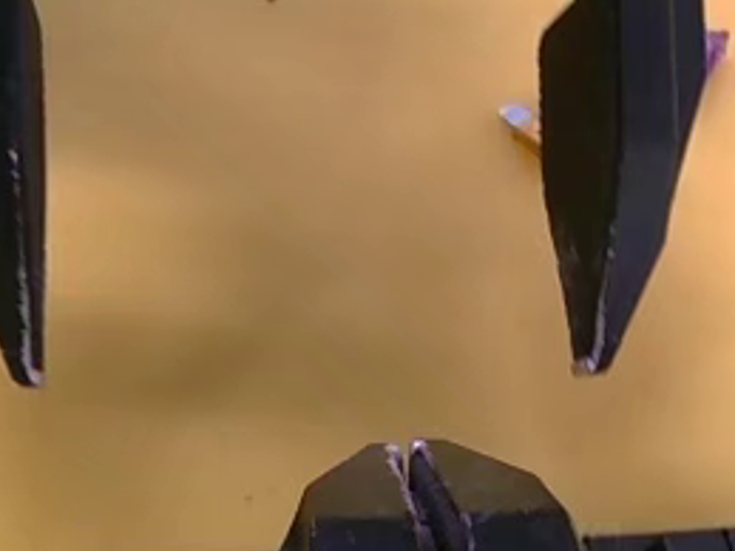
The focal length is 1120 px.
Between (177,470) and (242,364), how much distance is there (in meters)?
0.020

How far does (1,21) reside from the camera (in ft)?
0.432

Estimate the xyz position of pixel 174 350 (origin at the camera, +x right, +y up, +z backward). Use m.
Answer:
(-0.029, -0.011, -0.166)

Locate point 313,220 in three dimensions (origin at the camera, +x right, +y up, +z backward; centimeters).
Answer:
(-0.9, 0.9, -18.6)

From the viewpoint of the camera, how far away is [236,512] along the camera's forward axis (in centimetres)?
14.9

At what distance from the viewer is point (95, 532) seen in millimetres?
146

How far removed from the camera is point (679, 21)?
0.463 ft

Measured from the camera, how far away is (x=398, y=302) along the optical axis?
0.575ft

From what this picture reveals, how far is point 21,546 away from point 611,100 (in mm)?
96

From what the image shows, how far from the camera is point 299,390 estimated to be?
0.162 metres

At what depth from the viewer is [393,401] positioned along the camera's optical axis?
0.162 m

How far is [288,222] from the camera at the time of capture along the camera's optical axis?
185 mm

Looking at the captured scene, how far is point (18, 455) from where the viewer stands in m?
0.153

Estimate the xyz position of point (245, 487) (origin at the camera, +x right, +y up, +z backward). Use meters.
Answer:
(-0.017, -0.029, -0.151)
